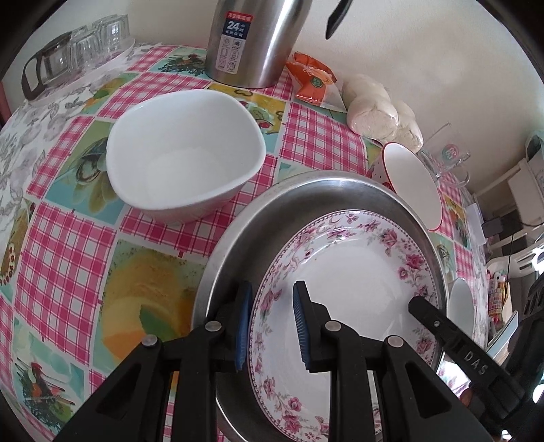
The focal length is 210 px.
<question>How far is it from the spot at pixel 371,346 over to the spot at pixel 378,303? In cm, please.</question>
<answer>9.7 cm.</answer>
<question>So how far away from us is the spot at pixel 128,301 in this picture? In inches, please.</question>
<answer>5.0 in.</answer>
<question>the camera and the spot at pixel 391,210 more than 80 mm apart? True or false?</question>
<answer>True.</answer>
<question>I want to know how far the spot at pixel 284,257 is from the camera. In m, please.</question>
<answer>0.123 m.</answer>
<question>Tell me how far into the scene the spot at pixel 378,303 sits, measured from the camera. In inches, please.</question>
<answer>6.0 in.</answer>
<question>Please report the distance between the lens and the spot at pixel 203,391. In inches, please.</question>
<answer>1.8 in.</answer>
